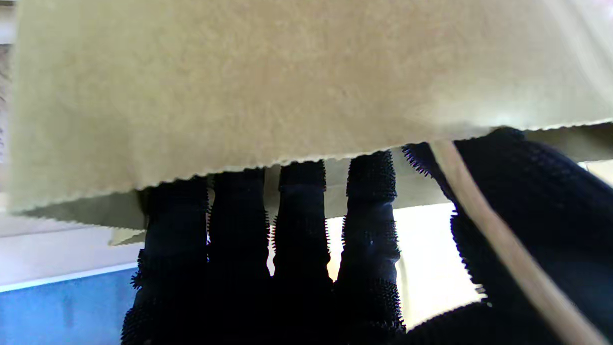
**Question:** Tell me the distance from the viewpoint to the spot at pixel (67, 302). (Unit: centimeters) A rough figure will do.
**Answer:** That's 19 cm.

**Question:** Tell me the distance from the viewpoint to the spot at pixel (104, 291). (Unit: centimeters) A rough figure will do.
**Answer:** That's 21 cm.

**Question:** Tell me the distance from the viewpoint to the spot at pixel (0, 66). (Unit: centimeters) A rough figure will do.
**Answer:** That's 27 cm.

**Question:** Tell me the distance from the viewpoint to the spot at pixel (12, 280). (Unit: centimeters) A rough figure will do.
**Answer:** That's 19 cm.

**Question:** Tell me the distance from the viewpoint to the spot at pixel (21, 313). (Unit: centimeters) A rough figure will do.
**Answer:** That's 18 cm.

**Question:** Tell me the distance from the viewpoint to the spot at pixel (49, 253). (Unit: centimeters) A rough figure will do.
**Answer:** That's 20 cm.

